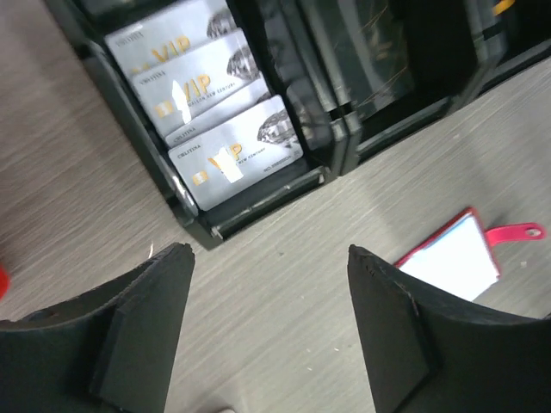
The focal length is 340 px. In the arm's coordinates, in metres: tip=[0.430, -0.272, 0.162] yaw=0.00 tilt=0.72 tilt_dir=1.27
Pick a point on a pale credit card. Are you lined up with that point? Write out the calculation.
Pale credit card: pixel (239, 152)
Spot straight below the gripper: (231, 204)
Error right in the picture ≈ 0.009 m
Error up in the picture ≈ 0.038 m
Picture right, in the arm's axes = (cos(yaw), sin(yaw)) = (cos(0.00), sin(0.00)) = (1.000, 0.000)
Picture up, in the arm's axes = (-sin(yaw), cos(yaw)) = (0.000, 1.000)
Move = error right × picture right + error up × picture up = 0.009 × (1.000, 0.000) + 0.038 × (0.000, 1.000) = (0.009, 0.038) m
Target = tip + move = (0.430, -0.272) + (0.009, 0.038) = (0.439, -0.234) m
Distance to move = √(0.009² + 0.038²) = 0.039 m
Lined up (within 0.02 m)? 0.039 ≥ 0.02, so no
